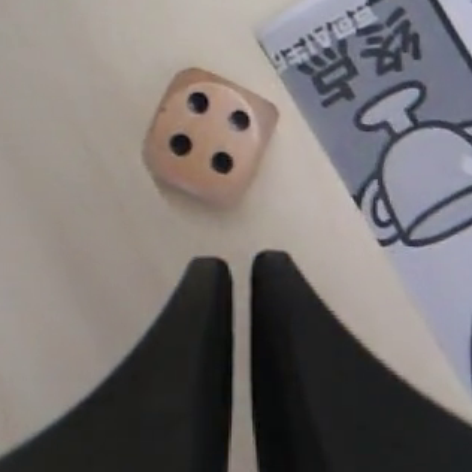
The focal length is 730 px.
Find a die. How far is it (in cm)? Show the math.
Location: (209, 130)
Opposite edges: (184, 190), (232, 82)
Span in pixels = √((232 - 184)² + (190 - 82)²) = 118 px
Actual span ≈ 3.0 cm
Depth = focal length · actual span / span in pixels = 730 · 3.0 / 118 = 18.6 cm
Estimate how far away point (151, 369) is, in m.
0.080
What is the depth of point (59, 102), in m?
0.217
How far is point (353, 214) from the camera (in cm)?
20.9
